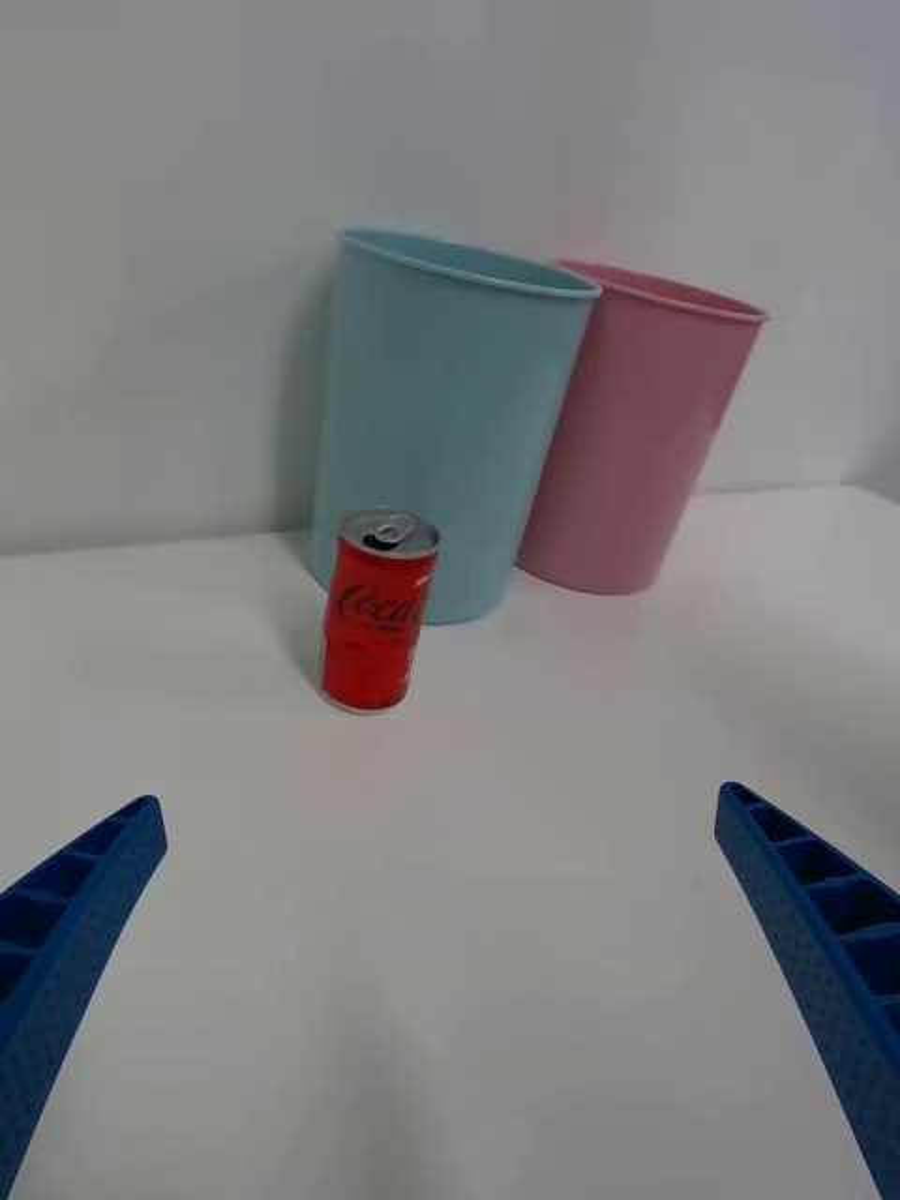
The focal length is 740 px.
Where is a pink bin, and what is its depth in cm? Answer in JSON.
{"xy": [638, 428], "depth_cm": 51.6}
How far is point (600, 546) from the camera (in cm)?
56.2
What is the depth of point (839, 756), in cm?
44.2
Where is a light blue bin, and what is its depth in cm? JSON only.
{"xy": [443, 417], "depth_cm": 42.3}
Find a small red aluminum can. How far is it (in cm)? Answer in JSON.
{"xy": [375, 615], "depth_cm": 37.3}
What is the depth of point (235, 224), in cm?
44.5
